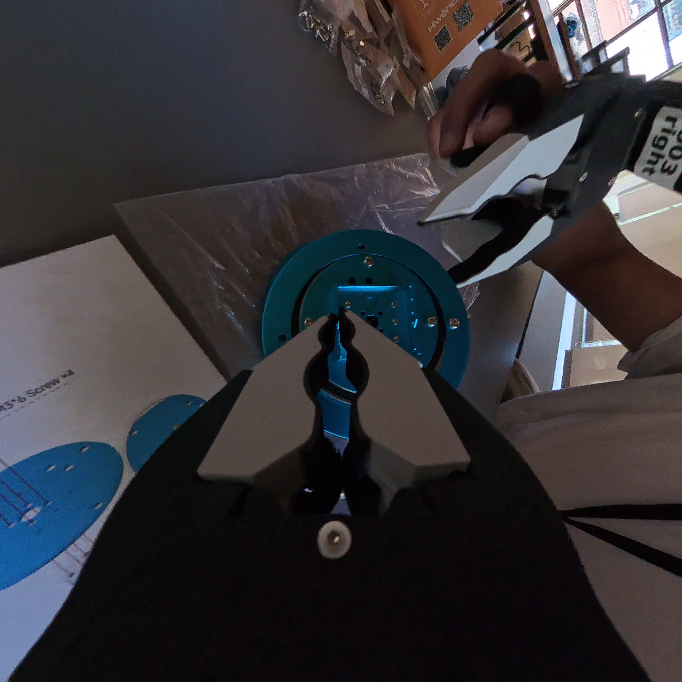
Find the depth of the disc assembly at 457,354. Answer in centimeters.
16.5 centimeters
How far off is the instruction sheet at 74,313 from whoever took this picture? Answer in centimeters.
10.8 centimeters
From where the camera is, is the spot at 101,235 the more distant one compared to the spot at 645,544?
No
Compute the depth of the spot at 149,483 in camera coordinates. Answer in centimeters.
6.2 centimeters
What's the range from the camera to the spot at 410,119? Answer in centimeters.
31.4 centimeters
depth from camera for the spot at 78,20
Answer in centimeters.
12.5 centimeters
Tell me how far into the scene the spot at 594,33 sits, measured from the camera. Answer in centimeters.
381.8 centimeters
